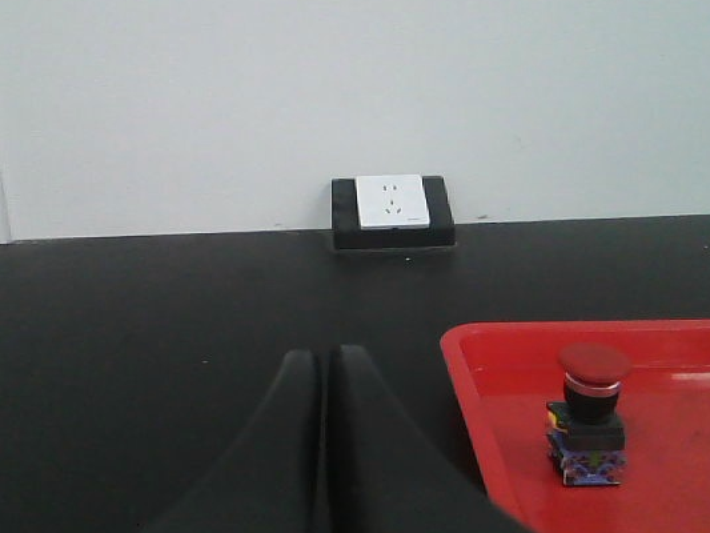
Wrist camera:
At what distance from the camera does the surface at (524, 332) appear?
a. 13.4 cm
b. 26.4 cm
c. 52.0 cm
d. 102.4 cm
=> c
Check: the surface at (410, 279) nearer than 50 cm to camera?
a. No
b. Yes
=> a
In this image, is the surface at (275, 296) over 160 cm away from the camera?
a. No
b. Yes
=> a
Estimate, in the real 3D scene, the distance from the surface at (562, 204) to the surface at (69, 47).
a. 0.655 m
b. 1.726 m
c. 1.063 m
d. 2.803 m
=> a
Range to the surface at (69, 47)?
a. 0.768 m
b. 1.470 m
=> a
